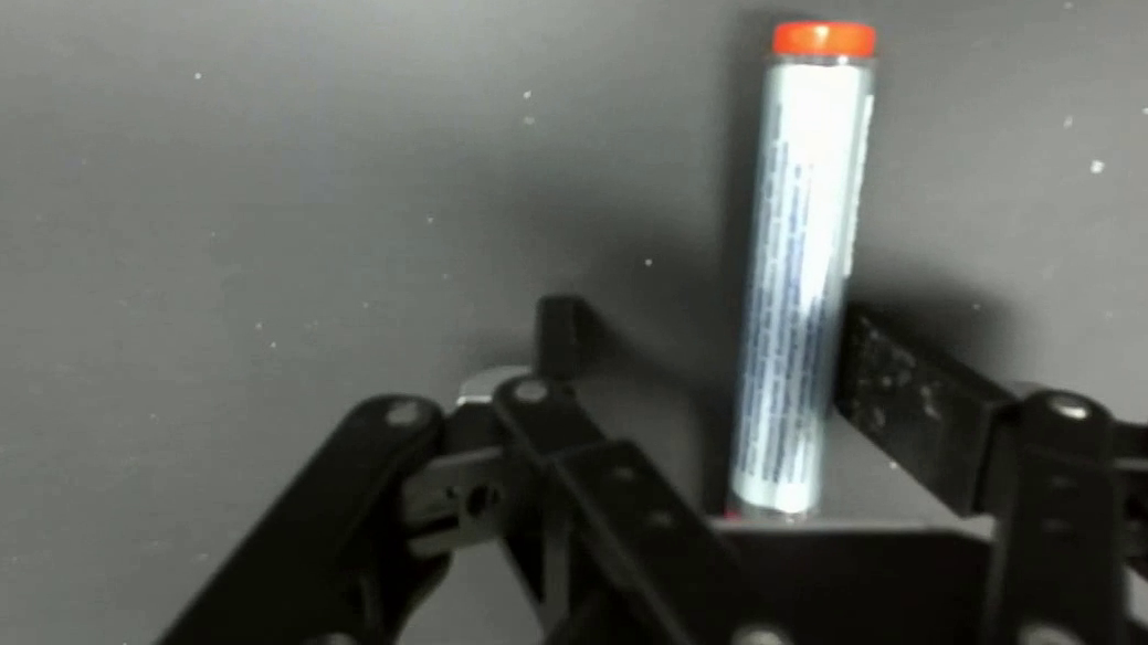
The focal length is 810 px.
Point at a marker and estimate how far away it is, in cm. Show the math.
Pixel: (802, 291)
Endpoints: (750, 265), (850, 274)
Span in the image = sqrt((850 - 750)^2 + (274 - 265)^2) = 100 px
Actual span ≈ 1.8 cm
Distance = focal length * actual span / span in the image = 810 * 1.8 / 100 = 14.6 cm
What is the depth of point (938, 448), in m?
0.129
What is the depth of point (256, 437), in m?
0.181
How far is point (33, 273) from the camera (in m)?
0.178
